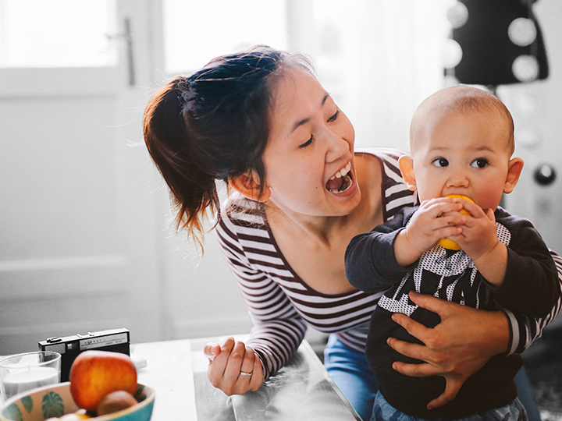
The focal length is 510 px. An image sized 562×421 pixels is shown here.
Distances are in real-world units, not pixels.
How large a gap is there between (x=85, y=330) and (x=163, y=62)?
1.29 meters

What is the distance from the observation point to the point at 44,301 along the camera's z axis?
2318mm

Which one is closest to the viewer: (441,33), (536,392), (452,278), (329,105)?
(452,278)

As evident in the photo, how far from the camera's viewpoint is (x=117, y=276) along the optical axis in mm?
2342

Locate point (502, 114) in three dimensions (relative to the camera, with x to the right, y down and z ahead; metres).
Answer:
(0.33, -0.14, 0.76)

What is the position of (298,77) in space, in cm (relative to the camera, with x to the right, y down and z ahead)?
(3, -25, 97)

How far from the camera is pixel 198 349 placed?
102 centimetres

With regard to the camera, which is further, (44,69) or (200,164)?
(44,69)

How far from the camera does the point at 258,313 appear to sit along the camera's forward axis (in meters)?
1.15

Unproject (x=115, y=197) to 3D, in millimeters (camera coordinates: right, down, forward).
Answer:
(-753, -58, 2318)

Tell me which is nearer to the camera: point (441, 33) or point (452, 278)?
point (452, 278)

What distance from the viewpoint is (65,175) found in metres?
2.27

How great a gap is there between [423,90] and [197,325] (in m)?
1.51

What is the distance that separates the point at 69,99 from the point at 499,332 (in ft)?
6.72

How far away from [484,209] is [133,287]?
6.30ft

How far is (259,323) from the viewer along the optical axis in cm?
115

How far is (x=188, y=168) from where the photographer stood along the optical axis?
3.46ft

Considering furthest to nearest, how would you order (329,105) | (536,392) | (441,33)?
(441,33)
(536,392)
(329,105)

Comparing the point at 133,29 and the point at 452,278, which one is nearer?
the point at 452,278

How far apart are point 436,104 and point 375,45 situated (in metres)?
1.62

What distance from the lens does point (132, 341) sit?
2.36 metres

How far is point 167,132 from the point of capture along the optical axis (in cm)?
102

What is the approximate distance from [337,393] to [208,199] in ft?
1.69
